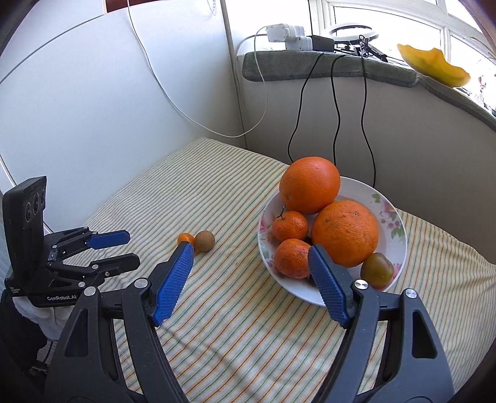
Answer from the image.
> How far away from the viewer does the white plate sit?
~16.8 cm
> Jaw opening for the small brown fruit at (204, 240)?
~2.6 cm
